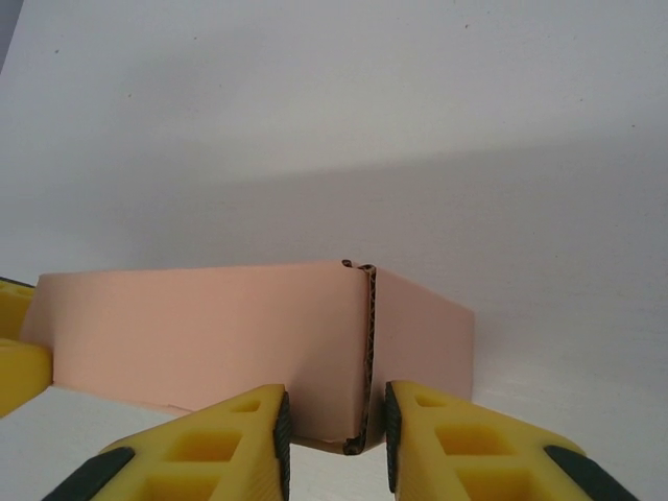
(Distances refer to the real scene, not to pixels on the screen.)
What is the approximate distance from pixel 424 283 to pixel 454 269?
0.015m

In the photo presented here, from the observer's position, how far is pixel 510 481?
0.059 metres

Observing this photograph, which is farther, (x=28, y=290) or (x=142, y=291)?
(x=28, y=290)

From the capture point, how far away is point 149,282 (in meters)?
0.130

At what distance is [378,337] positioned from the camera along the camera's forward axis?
0.096 meters

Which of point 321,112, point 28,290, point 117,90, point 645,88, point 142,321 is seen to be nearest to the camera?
point 142,321

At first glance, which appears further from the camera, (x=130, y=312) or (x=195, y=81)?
(x=195, y=81)

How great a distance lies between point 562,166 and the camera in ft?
0.556

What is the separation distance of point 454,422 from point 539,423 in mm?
105

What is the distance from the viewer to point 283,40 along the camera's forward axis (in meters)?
0.274

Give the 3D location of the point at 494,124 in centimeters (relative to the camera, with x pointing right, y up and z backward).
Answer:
(7.3, 5.8, -18.8)

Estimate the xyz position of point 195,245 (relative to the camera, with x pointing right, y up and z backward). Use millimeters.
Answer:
(-94, 3, -273)

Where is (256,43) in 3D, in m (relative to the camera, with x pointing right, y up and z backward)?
(-0.057, 0.147, -0.289)

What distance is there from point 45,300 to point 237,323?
0.103 m

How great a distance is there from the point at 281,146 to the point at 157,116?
147mm

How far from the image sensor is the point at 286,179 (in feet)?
0.803

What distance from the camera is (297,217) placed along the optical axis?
233 mm

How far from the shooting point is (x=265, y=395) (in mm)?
84

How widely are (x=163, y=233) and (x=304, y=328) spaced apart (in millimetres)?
231

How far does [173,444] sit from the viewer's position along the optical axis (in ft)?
0.218

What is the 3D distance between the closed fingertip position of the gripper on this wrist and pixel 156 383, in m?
0.060

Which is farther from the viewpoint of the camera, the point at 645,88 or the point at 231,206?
the point at 231,206

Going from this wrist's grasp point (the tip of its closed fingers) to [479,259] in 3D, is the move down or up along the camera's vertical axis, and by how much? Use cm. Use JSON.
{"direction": "up", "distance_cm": 3.2}

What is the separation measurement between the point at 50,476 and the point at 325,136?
1.019 feet

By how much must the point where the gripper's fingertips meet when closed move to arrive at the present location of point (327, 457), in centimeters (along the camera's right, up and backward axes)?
(-0.5, -6.3, -9.9)

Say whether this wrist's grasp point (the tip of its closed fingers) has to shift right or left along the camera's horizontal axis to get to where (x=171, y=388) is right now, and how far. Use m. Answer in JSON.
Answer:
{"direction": "left", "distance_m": 0.048}

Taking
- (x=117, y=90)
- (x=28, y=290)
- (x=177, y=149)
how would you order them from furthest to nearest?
(x=117, y=90), (x=177, y=149), (x=28, y=290)
